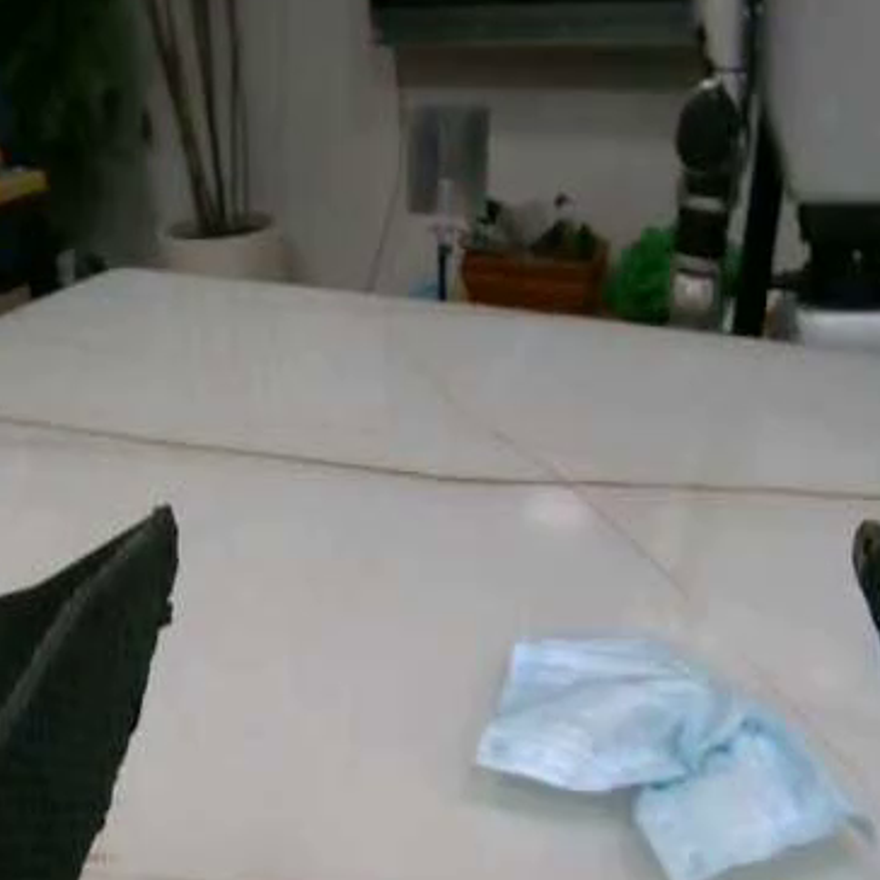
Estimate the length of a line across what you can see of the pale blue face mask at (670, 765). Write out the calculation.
True size ≈ 6.5 cm
Opposite edges: (637, 819), (722, 684)
Size in the image = √((722 - 637)² + (819 - 684)²) = 160 px
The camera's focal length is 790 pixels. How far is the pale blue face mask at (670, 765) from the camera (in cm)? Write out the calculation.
Distance = focal length · true size / size in the image = 790 · 6.5 / 160 = 32.1 cm
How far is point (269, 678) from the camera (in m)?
0.388
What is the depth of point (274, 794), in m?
0.331
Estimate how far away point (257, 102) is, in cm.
257.6
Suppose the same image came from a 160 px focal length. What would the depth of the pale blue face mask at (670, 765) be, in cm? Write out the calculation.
Distance = focal length · true size / size in the image = 160 · 6.5 / 160 = 6.5 cm
